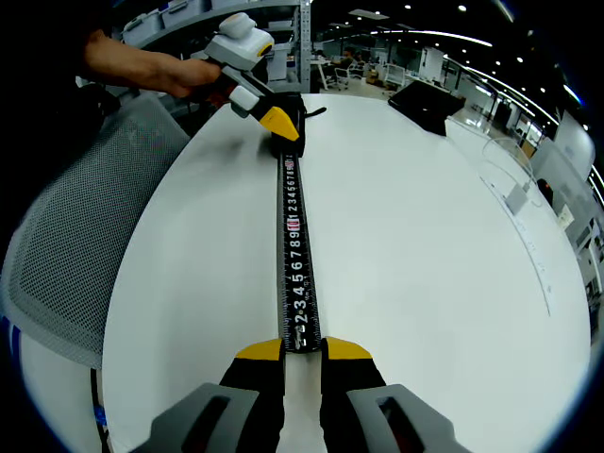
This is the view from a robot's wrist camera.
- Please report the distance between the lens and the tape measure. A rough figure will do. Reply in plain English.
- The tape measure sits about 12 cm away.
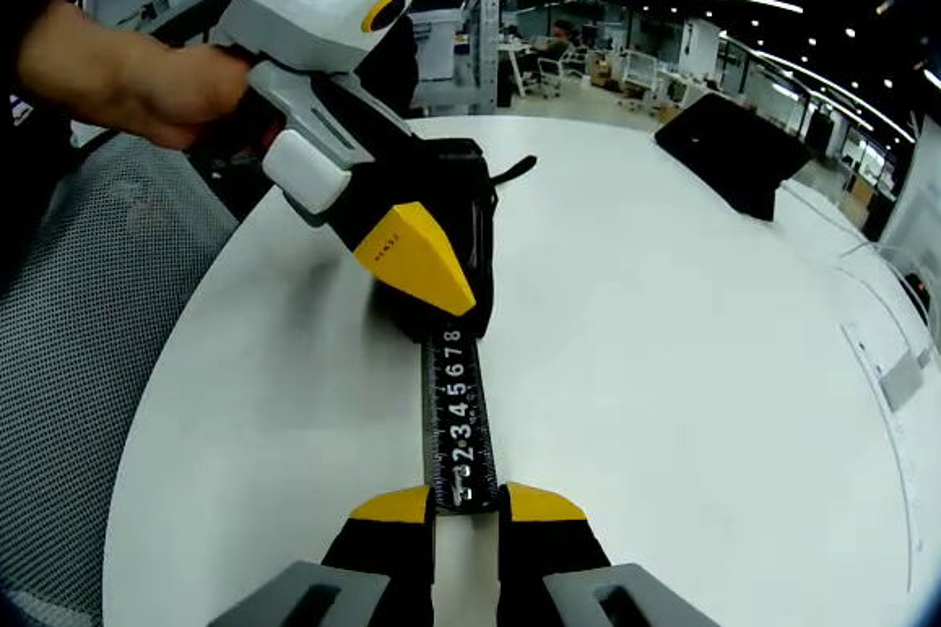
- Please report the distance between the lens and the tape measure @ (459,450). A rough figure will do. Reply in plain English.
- The tape measure @ (459,450) sits about 12 cm away.
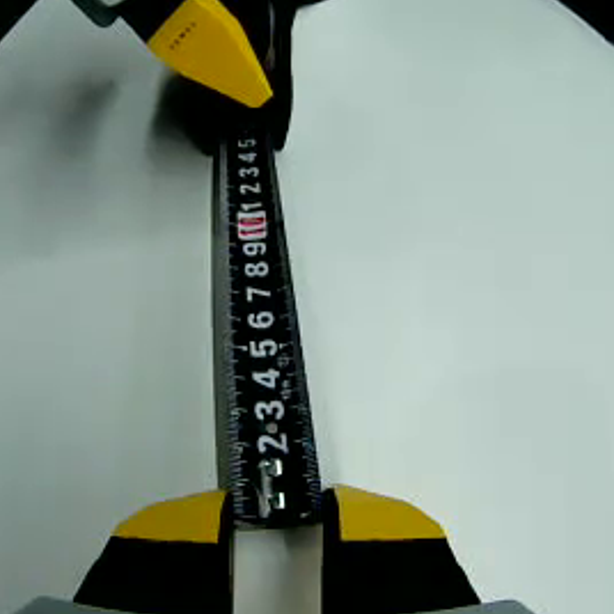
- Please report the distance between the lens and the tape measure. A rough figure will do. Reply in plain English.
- The tape measure sits about 12 cm away.
